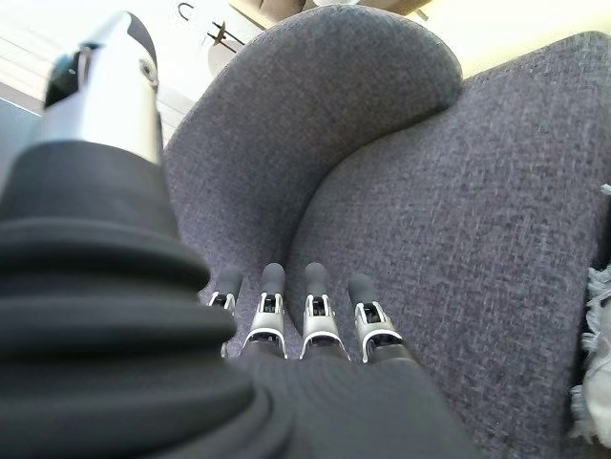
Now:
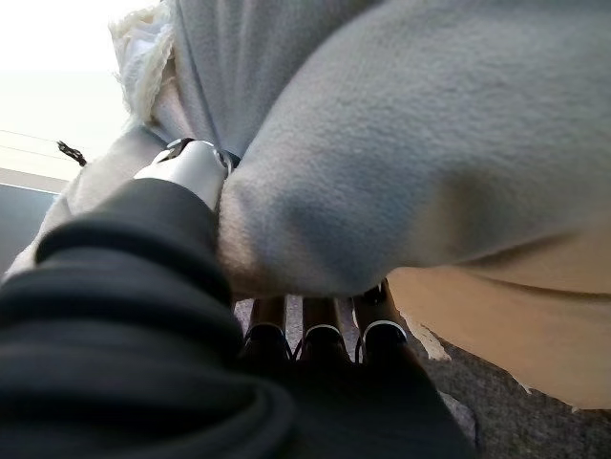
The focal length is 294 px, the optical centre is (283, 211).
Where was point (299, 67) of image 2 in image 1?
out of view
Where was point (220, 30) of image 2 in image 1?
out of view
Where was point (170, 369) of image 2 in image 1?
on the gripper
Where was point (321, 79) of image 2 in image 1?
out of view
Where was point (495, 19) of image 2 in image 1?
out of view
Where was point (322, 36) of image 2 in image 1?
out of view
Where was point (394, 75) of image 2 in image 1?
out of view
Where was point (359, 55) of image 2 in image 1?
out of view
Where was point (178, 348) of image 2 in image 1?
on the gripper
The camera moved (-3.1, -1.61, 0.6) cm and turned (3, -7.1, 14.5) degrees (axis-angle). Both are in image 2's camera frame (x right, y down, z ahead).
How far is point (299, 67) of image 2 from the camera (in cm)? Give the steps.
Match in image 1: out of view, so can't triangulate
Depth by eye: about 7.9 cm
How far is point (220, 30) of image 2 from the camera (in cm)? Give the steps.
Match in image 1: out of view, so can't triangulate
Depth by eye: about 9.2 cm
